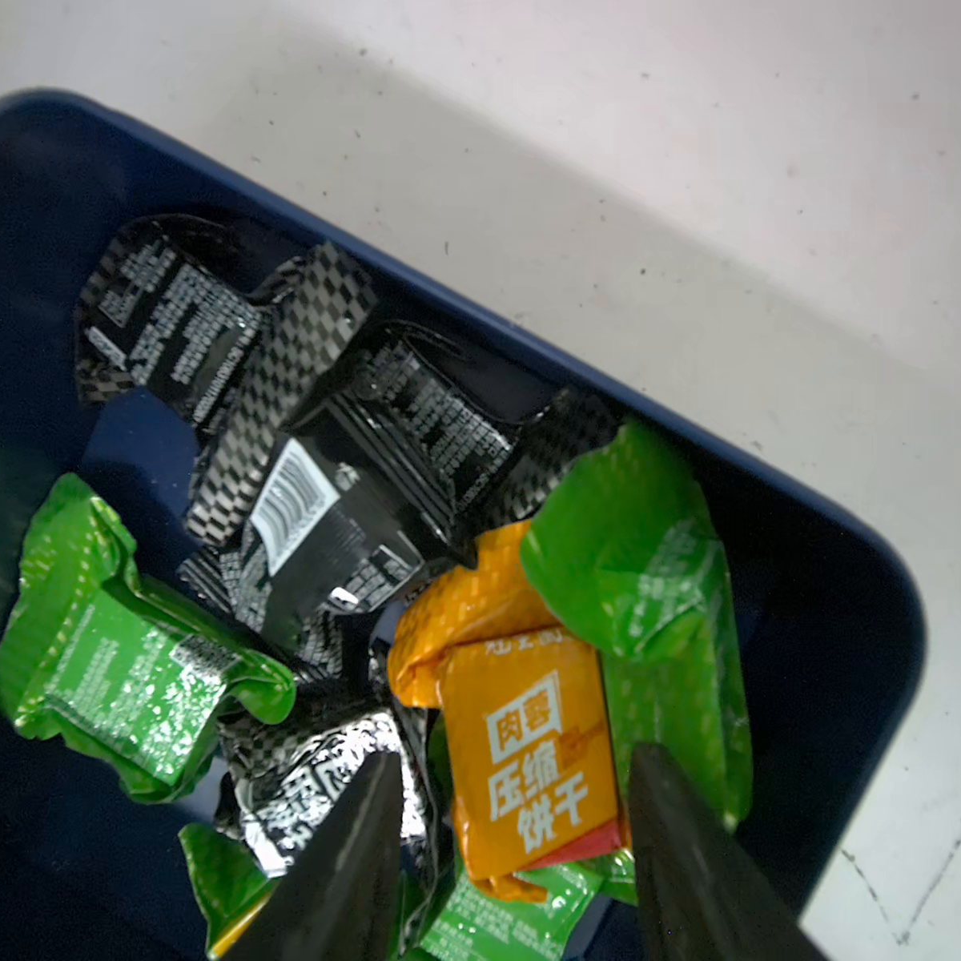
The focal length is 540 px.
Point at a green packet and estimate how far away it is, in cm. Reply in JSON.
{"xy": [114, 672], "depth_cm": 13.7}
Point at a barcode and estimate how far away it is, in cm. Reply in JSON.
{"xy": [296, 498], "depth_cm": 11.1}
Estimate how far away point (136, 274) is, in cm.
12.8
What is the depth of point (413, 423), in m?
0.129
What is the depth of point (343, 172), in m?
0.149
